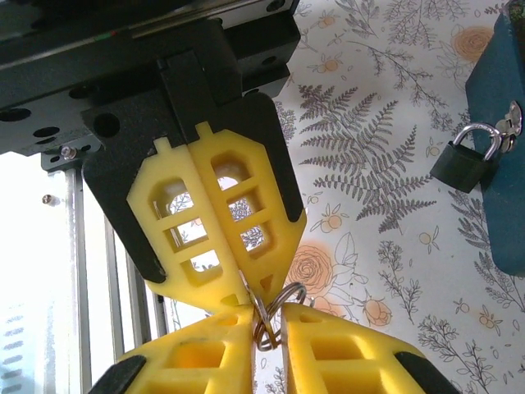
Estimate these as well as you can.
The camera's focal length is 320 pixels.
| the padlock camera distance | 22.8 cm |
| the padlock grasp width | 3.7 cm |
